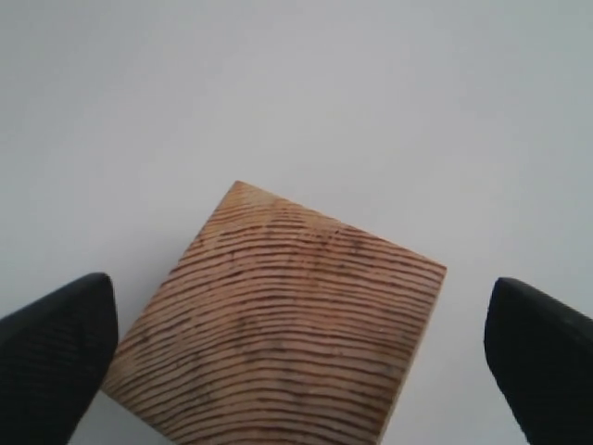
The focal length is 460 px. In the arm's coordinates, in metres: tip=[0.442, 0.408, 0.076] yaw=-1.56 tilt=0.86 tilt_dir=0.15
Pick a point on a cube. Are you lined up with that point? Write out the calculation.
Cube: pixel (288, 324)
Spot straight below the gripper: (307, 341)
Offset right in the image ≈ -0.006 m
Offset up in the image ≈ 0.005 m
Image right, in the arm's axes = (cos(yaw), sin(yaw)) = (cos(-1.56), sin(-1.56)) = (0.011, -1.000)
Image up, in the arm's axes = (-sin(yaw), cos(yaw)) = (1.000, 0.011)
Move = offset right × image right + offset up × image up = -0.006 × (0.011, -1.000) + 0.005 × (1.000, 0.011) = (0.005, 0.006) m
Goal = tip + move = (0.442, 0.408) + (0.005, 0.006) = (0.447, 0.414) m
Distance to move = √(0.005² + 0.006²) = 0.008 m
Lined up (within 0.02 m)? 0.008 < 0.02, so yes
